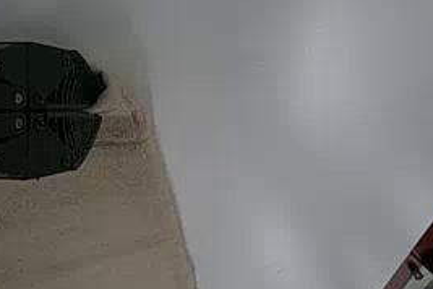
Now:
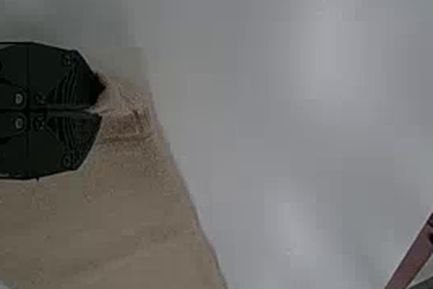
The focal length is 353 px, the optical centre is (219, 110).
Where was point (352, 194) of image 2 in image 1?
[343, 221]
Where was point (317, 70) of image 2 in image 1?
[323, 106]
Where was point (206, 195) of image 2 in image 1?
[207, 214]
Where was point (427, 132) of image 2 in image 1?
[418, 168]
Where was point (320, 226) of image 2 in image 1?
[309, 250]
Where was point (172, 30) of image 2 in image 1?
[198, 63]
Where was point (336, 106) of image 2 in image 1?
[337, 139]
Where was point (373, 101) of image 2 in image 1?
[372, 137]
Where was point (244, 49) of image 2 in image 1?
[260, 84]
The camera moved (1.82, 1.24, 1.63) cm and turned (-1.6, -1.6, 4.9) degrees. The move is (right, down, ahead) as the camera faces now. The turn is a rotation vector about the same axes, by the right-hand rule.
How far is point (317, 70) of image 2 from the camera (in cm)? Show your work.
Match in image 1: (323, 106)
Lens distortion: small
With the camera's turn undone = (323, 106) rotated by (1.6, 1.6, -4.9) degrees = (333, 87)
Disparity in y = 87 − 70 = 17 px
Pixels from centre = 87 − 110 = -23 px
Depth = (focal length × move down − pixels from centre × move ahead) ÷ disparity = (353 × 1.24 − (-23) × 1.63) ÷ 17 = (437.72 − (-37.49)) ÷ 17 = 475.21 ÷ 17 = 28.0 cm
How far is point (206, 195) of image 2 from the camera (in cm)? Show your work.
Match in image 1: (207, 214)
Lens distortion: small
With the camera's turn undone = (207, 214) rotated by (1.6, 1.6, -4.9) degrees = (225, 204)
Disparity in x = 225 − 206 = 19 px
Pixels from centre = 225 − 219 = 6 px
Depth = (focal length × move right − pixels from centre × move ahead) ÷ disparity = (353 × 1.82 − 6 × 1.63) ÷ 19 = (642.46 − 9.78) ÷ 19 = 632.68 ÷ 19 = 33.3 cm
